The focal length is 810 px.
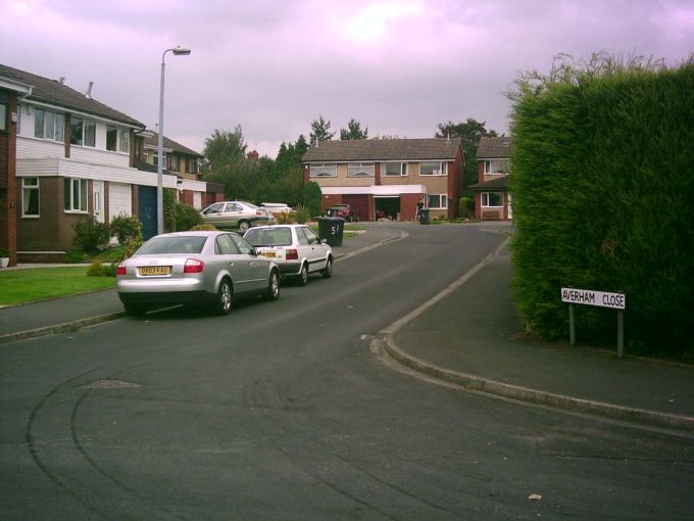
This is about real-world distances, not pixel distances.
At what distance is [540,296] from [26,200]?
26008 mm

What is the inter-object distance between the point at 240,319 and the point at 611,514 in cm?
1095

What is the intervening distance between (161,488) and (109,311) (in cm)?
1093

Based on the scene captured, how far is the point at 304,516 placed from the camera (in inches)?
196

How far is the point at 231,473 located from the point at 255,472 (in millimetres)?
177

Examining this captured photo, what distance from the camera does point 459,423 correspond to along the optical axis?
7.50 m

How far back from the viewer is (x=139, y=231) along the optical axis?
32938 mm

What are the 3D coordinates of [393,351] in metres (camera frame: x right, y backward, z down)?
(0.65, -11.31, 1.28)

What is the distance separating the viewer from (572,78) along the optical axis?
37.0ft

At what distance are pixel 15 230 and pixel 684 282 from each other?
25329mm

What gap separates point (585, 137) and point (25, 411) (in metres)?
7.59

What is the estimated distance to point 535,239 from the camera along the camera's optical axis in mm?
11367

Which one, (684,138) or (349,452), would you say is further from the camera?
(684,138)

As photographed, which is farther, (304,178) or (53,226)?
(304,178)

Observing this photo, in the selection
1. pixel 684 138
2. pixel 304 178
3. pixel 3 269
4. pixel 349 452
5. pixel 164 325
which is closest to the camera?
pixel 349 452

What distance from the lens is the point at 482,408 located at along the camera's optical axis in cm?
816

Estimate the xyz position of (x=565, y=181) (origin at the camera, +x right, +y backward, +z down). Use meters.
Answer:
(2.95, -10.87, -1.06)

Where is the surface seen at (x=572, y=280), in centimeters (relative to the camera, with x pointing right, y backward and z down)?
(303, -1087, 27)

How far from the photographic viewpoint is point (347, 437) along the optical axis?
695cm

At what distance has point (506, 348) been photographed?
1115 centimetres

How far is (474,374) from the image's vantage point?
9.47 metres

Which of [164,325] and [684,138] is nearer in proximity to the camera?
[684,138]

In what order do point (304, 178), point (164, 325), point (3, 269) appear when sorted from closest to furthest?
point (164, 325) < point (3, 269) < point (304, 178)
